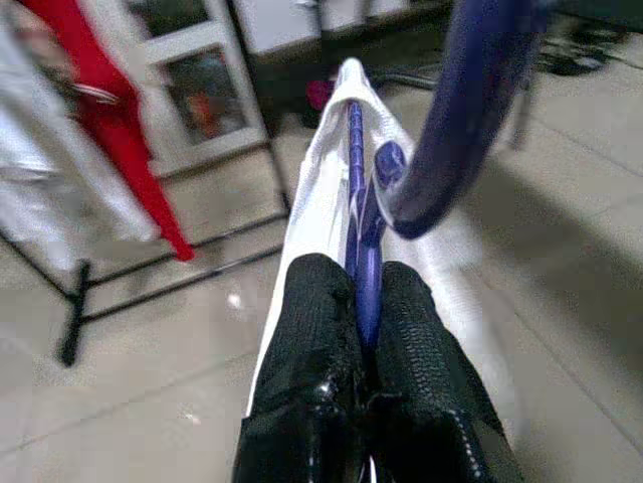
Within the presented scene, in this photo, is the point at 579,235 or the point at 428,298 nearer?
the point at 428,298

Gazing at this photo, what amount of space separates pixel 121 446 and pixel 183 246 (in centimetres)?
42.8

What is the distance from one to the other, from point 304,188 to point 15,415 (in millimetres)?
1112

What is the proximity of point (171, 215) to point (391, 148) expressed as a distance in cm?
89.2

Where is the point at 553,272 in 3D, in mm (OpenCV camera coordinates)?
(499, 71, 871)

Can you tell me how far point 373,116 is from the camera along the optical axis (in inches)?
6.17

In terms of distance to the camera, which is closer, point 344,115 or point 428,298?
point 428,298

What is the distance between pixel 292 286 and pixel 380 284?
17 mm

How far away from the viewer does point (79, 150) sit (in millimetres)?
775

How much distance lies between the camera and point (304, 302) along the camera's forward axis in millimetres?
69

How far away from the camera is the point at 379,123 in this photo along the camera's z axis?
0.156 metres

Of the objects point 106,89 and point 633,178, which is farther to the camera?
point 633,178

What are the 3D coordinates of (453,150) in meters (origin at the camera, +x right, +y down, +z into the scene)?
(0.020, -0.013, 0.060)

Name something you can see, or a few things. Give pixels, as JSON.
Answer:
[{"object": "blue hanger", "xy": [359, 217]}]

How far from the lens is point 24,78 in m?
0.682

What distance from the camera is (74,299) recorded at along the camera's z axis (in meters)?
1.064

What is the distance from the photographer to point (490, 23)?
5.5 centimetres

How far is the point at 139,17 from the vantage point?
1118mm
